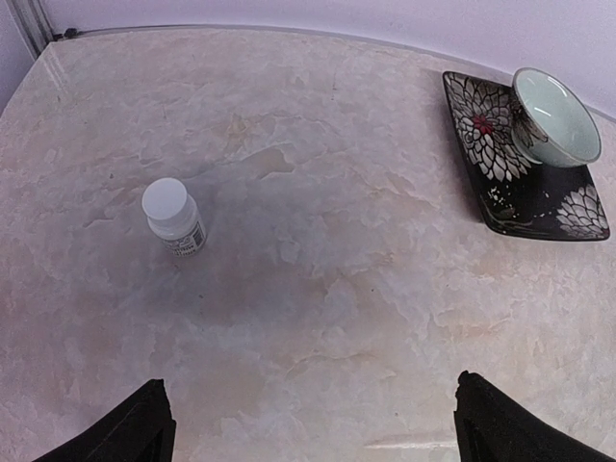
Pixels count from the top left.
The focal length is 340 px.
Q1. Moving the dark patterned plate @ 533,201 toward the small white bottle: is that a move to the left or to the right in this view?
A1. left

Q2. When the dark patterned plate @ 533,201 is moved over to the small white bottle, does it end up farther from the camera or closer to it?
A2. closer

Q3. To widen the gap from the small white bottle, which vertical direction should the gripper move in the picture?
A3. down

